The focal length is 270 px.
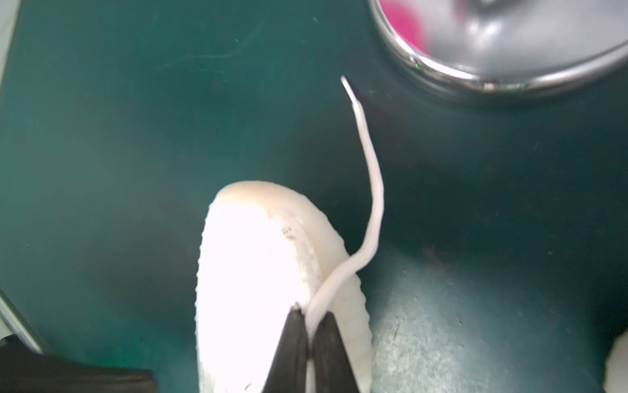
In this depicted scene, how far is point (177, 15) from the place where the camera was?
216 millimetres

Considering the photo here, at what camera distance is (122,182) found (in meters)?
0.238

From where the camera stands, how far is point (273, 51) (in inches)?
7.36

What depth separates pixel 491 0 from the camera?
125 mm

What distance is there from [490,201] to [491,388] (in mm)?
88

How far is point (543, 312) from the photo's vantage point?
5.53 inches

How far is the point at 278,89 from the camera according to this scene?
0.610ft

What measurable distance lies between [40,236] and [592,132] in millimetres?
454

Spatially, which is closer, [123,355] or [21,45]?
[123,355]

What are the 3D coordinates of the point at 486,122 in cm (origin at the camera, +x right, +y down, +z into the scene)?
(9.2, -3.7, 14.6)

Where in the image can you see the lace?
(374,198)

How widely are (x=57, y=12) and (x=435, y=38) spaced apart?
1.286 feet

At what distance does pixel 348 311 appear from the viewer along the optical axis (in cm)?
10.9

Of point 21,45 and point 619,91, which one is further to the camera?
point 21,45

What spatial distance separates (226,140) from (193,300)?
0.386 feet

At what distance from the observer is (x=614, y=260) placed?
133mm

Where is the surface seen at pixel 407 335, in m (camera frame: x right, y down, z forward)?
(0.052, 0.072, 0.160)

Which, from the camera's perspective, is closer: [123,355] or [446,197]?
[446,197]
